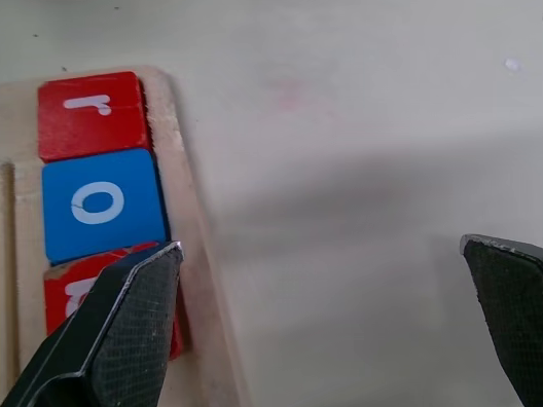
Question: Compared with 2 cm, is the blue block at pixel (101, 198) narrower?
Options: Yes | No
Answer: No

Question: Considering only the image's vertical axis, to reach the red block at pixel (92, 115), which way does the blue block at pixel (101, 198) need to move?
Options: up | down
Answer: up

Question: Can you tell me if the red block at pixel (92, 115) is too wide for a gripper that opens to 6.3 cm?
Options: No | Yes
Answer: No

